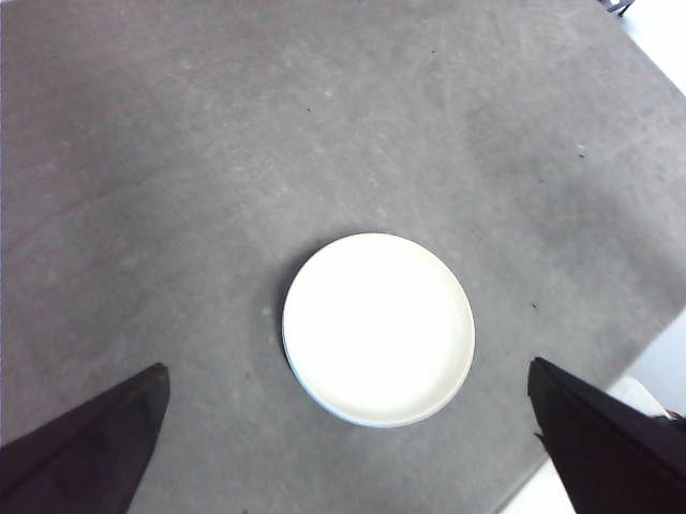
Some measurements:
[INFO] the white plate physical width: 207 mm
